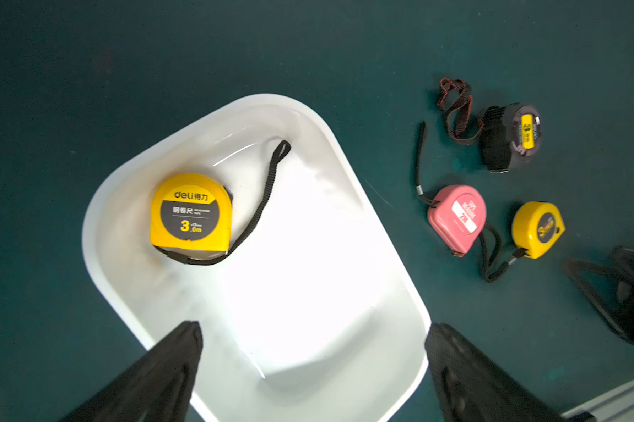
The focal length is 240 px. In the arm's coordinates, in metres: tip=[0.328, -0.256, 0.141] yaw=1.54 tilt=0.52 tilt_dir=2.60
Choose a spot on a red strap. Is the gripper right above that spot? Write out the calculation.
Red strap: at (461, 106)
Spot straight below the gripper: (277, 259)
Error right in the image ≈ 0.195 m
Error up in the image ≈ 0.144 m
Image right, in the arm's axes = (cos(yaw), sin(yaw)) = (cos(1.54), sin(1.54)) = (0.031, 1.000)
Image up, in the arm's axes = (-sin(yaw), cos(yaw)) = (-1.000, 0.031)
Move = error right · image right + error up · image up = 0.195 · (0.031, 1.000) + 0.144 · (-1.000, 0.031) = (-0.138, 0.199) m
New position = tip + move = (0.328, -0.256) + (-0.138, 0.199) = (0.190, -0.057) m
Length of the move = √((-0.138)² + 0.199²) = 0.242 m
Lined up (within 0.02 m)? 0.242 ≥ 0.02, so no
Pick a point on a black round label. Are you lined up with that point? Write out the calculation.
Black round label: at (547, 223)
Spot straight below the gripper: (277, 259)
Error right in the image ≈ 0.308 m
Error up in the image ≈ 0.026 m
Image right, in the arm's axes = (cos(yaw), sin(yaw)) = (cos(1.54), sin(1.54)) = (0.031, 1.000)
Image up, in the arm's axes = (-sin(yaw), cos(yaw)) = (-1.000, 0.031)
Move = error right · image right + error up · image up = 0.308 · (0.031, 1.000) + 0.026 · (-1.000, 0.031) = (-0.016, 0.309) m
New position = tip + move = (0.328, -0.256) + (-0.016, 0.309) = (0.312, 0.053) m
Length of the move = √((-0.016)² + 0.309²) = 0.309 m
Lined up (within 0.02 m)? 0.309 ≥ 0.02, so no
